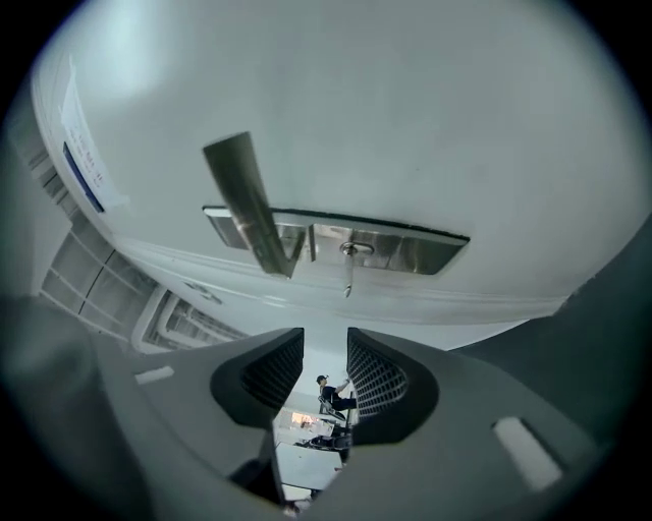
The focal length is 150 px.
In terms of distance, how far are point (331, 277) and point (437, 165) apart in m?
0.21

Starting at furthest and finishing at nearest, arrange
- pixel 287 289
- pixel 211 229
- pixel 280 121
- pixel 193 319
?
pixel 193 319 → pixel 287 289 → pixel 211 229 → pixel 280 121

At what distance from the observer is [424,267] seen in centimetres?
19.4

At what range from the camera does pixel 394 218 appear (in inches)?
5.92

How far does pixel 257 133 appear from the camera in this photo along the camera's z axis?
10.6 centimetres

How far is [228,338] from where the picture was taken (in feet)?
5.65

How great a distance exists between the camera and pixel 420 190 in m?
0.12

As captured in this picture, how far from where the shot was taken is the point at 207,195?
164 millimetres

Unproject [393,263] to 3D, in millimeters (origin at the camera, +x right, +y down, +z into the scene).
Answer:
(89, 8, 195)

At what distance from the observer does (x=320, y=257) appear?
0.702ft

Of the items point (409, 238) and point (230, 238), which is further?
point (230, 238)

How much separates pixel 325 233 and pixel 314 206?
0.03 meters

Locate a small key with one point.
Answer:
(348,268)

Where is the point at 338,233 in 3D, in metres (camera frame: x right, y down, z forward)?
(0.013, -0.026, 0.170)

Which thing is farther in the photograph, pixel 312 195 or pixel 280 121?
pixel 312 195

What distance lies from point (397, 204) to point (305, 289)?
23.1cm

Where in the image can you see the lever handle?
(251, 203)

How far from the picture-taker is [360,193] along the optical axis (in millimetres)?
139

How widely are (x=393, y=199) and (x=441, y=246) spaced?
0.09m

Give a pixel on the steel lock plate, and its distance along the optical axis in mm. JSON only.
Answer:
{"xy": [387, 248], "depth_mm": 176}
